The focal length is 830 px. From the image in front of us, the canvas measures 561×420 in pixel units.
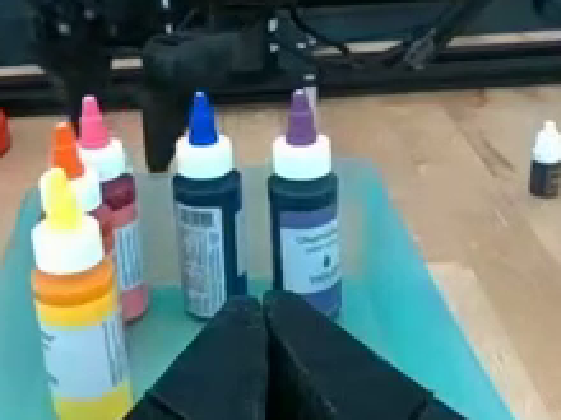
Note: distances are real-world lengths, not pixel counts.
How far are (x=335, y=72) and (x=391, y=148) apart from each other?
0.447ft

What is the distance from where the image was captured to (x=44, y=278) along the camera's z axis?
0.327 meters

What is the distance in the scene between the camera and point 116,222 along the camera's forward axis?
40.1 centimetres

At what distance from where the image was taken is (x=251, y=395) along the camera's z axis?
7.4 cm

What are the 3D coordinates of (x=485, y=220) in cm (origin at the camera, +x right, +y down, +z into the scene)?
(12.5, 0.6, 52.9)

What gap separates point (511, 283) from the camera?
1.509 feet

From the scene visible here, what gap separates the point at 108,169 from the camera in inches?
15.20

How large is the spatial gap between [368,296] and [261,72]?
0.140m

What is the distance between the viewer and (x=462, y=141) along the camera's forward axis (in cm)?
64.7

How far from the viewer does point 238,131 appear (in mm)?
680

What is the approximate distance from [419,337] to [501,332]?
0.133 ft

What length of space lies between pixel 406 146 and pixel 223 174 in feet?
0.865

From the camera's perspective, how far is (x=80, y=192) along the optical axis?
1.180 ft

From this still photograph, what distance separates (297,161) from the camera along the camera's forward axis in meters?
0.391

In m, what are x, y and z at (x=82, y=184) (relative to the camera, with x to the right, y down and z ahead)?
(-0.089, -0.011, 0.361)

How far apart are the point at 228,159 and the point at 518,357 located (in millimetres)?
167

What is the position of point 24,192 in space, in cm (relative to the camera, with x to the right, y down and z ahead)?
(-19.0, -1.3, 59.2)

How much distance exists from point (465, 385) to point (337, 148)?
0.291 metres
